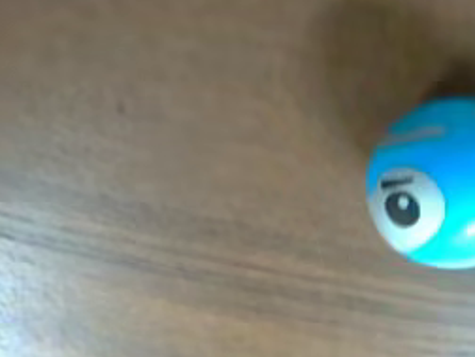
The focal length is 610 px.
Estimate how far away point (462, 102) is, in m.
0.206
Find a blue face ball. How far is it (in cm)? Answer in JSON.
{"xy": [455, 167], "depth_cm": 19.4}
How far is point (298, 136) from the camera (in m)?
0.256
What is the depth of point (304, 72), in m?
0.247
